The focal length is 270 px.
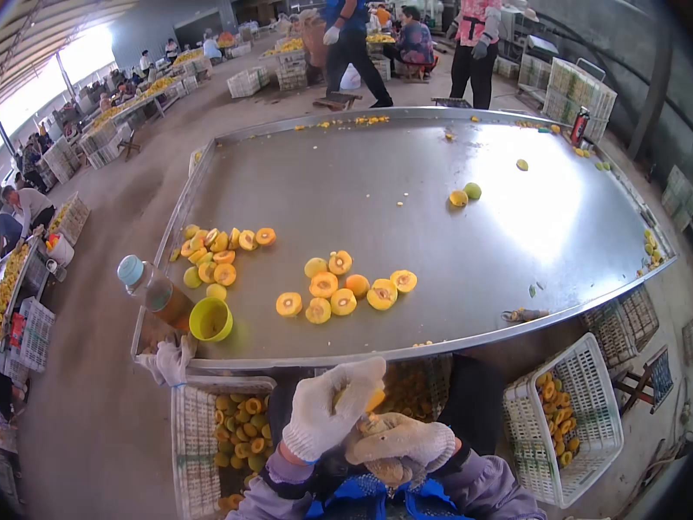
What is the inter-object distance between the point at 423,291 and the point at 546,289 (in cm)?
38.3

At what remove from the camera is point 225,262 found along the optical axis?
0.692 metres

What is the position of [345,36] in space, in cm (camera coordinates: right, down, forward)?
(1.8, -162.2, 142.7)

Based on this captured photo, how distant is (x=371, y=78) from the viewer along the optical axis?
6.021ft

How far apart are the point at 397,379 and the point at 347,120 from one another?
1.122m

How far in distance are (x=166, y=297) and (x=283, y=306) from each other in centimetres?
29.6

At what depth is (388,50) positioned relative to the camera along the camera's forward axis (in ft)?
7.805

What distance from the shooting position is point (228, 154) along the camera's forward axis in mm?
1077

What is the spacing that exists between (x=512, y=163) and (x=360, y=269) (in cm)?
86.0

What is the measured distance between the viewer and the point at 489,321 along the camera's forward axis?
56.6 cm

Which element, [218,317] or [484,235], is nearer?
[218,317]

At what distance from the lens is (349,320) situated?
60.7cm

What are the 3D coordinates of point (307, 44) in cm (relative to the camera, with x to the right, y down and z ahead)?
(-39.5, -242.6, 223.7)

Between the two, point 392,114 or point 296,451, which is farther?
point 392,114

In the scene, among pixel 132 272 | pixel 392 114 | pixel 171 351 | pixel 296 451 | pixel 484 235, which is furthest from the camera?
pixel 392 114

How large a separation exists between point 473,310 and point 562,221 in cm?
57.7

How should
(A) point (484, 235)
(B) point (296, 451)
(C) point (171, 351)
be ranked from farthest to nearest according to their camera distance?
1. (A) point (484, 235)
2. (C) point (171, 351)
3. (B) point (296, 451)

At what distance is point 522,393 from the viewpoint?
611mm

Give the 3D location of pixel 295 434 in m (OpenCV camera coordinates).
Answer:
(-0.053, 0.192, 0.243)

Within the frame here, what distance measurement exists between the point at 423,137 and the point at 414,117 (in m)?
0.203

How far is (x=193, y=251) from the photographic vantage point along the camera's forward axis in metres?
0.703

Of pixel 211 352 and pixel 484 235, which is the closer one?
pixel 211 352

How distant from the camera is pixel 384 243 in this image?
0.721 m
